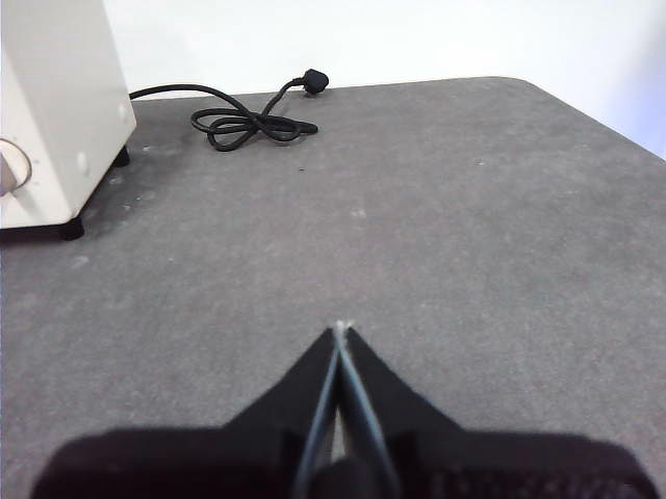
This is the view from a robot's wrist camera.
### In this picture, how far from the camera is the spot at pixel (82, 342), in inches? No need to be exact. Tell me briefly.
Roughly 11 in from the viewpoint.

### What depth would a depth sensor at the camera report for the spot at pixel (150, 281), in inches? No need to be exact. Tell me briefly.
The depth is 13 in.

### Where along the depth axis is the spot at pixel (453, 315), counting from the camera, in inches? No need to be exact. Tell me briefly.
Maybe 12 in.

### Quick one: the spot at pixel (261, 319) nearer the lens than the spot at pixel (604, 421)?
No.

### Work out how far the spot at pixel (491, 136) is from the camera's viewpoint. Give it in inches. No need to be exact. Tell me briefly.
22 in from the camera.

